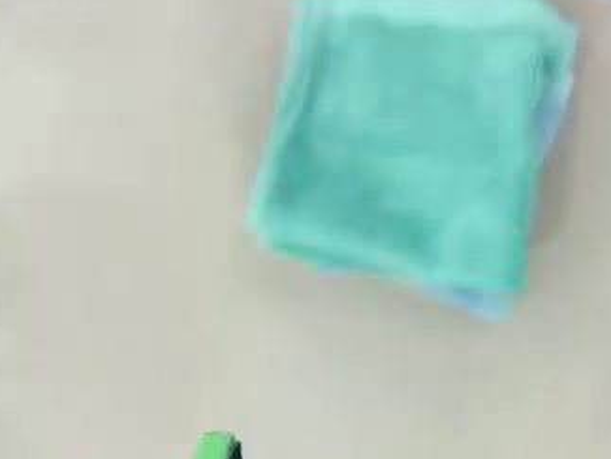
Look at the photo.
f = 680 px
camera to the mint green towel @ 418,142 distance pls approximately 38.6 cm
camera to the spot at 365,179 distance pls approximately 39.5 cm
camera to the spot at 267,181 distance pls approximately 39.8 cm
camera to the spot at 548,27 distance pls approximately 35.4 cm
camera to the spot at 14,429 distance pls approximately 60.8 cm
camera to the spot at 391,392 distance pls approximately 47.6 cm
